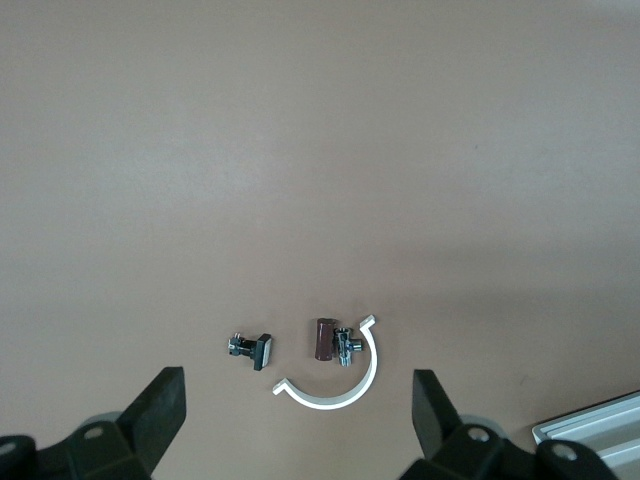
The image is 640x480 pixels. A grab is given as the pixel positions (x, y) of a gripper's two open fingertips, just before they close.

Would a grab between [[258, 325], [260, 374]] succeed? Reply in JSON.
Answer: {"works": true}

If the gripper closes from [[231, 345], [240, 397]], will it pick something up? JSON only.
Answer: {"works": false, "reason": "finger_hits_object"}

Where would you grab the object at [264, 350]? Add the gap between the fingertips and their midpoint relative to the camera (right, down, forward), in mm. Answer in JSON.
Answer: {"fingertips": [[254, 323], [261, 376]], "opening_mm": 88, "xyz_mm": [-104, 169, 617]}

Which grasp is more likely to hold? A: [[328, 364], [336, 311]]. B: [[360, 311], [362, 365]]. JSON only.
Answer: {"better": "A", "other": "blocked"}

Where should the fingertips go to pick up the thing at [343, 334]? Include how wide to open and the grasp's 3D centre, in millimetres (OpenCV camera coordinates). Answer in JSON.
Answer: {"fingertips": [[329, 363], [344, 320]], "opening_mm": 75, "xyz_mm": [21, 155, 615]}

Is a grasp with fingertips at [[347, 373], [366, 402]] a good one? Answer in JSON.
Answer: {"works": true}

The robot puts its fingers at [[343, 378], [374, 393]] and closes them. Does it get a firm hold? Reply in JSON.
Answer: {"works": true}

